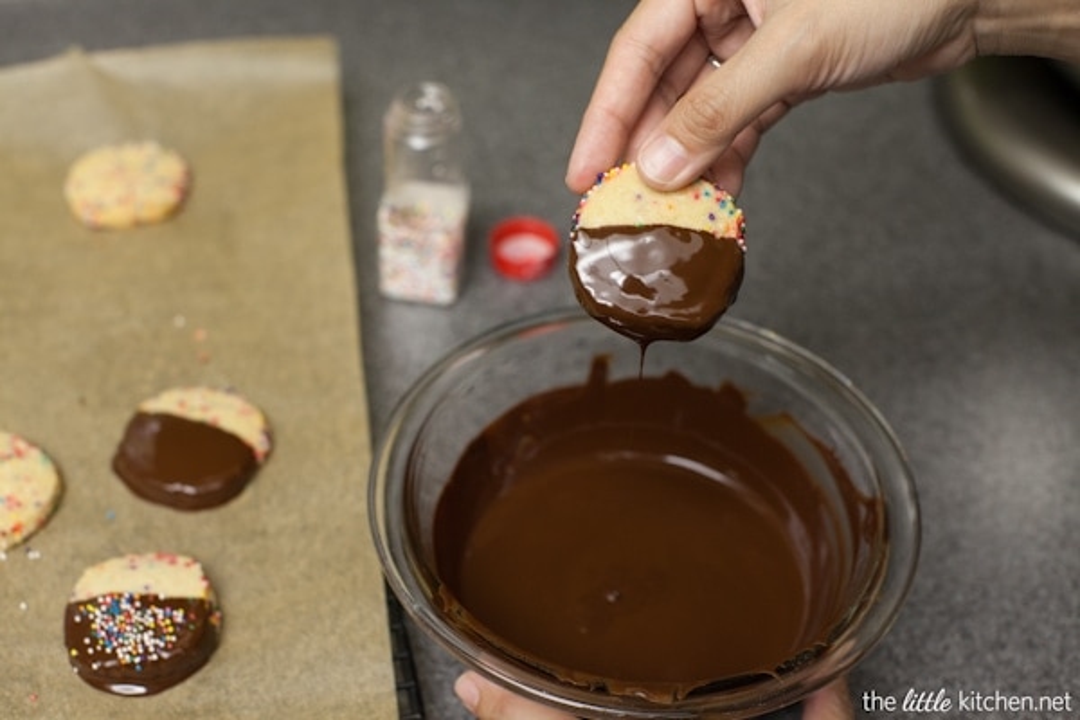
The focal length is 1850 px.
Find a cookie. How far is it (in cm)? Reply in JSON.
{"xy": [656, 256], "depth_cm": 54.4}
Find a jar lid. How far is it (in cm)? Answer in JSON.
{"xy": [522, 247], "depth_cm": 72.8}
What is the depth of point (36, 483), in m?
0.609
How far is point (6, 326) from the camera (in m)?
0.669
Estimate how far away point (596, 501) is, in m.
0.597
